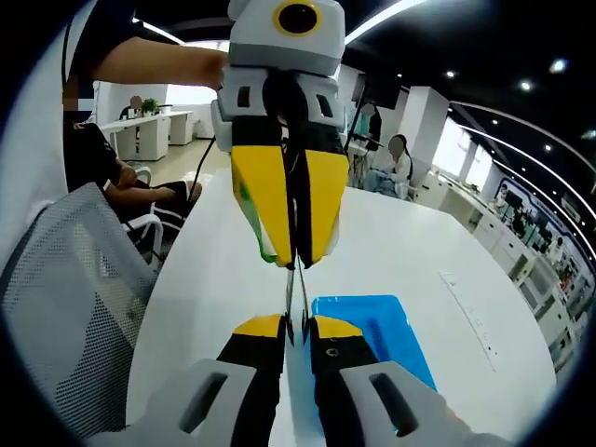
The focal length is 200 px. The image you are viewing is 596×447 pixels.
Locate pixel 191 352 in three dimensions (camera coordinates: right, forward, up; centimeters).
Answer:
(-11.8, 15.8, -13.7)

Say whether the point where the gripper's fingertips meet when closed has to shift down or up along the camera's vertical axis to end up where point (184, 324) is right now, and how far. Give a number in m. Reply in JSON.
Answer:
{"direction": "down", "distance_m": 0.053}

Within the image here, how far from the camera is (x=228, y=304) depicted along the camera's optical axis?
227mm

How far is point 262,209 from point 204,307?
7.85 inches

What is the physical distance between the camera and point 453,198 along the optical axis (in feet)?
7.388

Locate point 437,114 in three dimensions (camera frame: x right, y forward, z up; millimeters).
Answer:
(2848, 2820, 2350)

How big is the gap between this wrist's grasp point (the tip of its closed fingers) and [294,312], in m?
0.128

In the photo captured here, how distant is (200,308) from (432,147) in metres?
4.625

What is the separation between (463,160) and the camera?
12.667 ft

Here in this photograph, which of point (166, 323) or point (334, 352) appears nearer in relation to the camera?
point (334, 352)

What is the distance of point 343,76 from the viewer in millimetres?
3256

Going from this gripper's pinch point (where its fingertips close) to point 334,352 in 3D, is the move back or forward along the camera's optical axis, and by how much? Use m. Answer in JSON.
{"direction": "back", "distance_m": 0.053}

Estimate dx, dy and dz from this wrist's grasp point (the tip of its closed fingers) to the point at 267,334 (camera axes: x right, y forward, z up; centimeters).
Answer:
(-1.9, -4.2, 1.0)

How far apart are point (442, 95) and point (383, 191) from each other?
10.461 ft

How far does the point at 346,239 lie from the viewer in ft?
1.365

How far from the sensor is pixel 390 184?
6.576 feet

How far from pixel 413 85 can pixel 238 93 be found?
4.879m

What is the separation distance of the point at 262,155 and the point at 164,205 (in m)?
0.790

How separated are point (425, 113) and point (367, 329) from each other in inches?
168.35

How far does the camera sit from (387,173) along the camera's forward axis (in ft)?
6.771

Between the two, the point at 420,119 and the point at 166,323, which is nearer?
the point at 166,323

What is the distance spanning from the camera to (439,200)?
2.411 m

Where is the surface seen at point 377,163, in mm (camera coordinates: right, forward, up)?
(932, 2142, 767)

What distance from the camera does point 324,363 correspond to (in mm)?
65

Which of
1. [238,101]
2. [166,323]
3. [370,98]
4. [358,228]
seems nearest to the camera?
[238,101]

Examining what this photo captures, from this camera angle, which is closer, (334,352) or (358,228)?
(334,352)

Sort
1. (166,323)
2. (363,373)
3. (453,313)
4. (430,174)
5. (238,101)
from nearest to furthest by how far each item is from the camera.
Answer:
(363,373), (238,101), (166,323), (453,313), (430,174)
